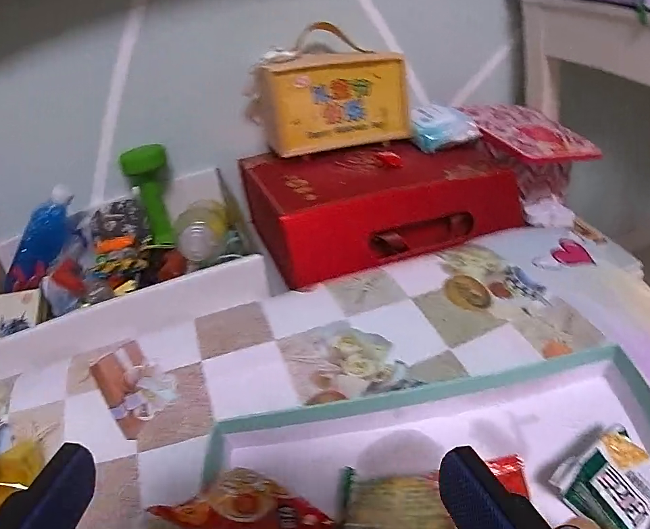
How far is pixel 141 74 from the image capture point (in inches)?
20.70

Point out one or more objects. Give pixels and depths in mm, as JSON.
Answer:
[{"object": "tray", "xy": [426, 396], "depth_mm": 247}]

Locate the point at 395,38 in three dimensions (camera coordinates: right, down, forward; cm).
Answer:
(13.0, -38.4, 62.9)

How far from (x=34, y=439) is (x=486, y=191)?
560 mm

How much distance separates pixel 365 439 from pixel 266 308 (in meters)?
0.16

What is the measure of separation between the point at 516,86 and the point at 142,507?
2.993 feet

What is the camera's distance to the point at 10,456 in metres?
0.20

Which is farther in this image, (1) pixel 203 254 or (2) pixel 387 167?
(2) pixel 387 167

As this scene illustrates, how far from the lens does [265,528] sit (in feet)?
0.52

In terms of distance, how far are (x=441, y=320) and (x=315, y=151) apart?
366 millimetres

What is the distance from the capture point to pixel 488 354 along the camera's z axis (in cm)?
30.0

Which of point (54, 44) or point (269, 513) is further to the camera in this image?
point (54, 44)

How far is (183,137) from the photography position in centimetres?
59.4

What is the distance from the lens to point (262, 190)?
0.51 m

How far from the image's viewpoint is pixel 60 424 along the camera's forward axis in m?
0.26

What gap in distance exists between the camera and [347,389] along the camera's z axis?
0.29 metres

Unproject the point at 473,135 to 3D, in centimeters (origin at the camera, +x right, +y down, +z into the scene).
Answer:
(21.9, -19.0, 56.1)

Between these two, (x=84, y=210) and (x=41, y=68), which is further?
(x=84, y=210)
